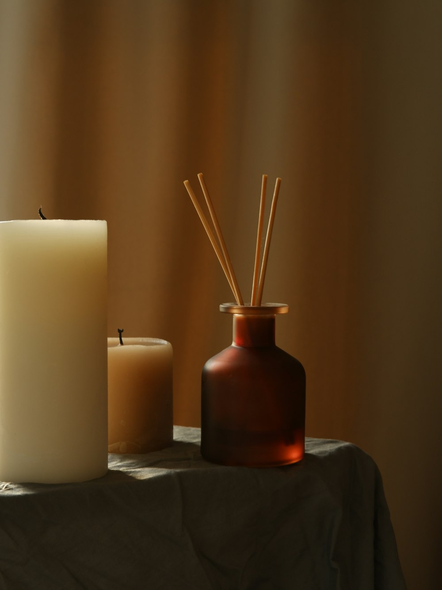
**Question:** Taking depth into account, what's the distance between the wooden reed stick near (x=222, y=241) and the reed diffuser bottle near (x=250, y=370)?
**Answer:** About 88 millimetres

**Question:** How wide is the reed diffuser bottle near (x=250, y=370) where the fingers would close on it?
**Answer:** About 61 millimetres

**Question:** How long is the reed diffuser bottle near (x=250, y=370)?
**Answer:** About 177 millimetres

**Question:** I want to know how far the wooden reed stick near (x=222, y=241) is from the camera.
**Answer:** About 650 millimetres

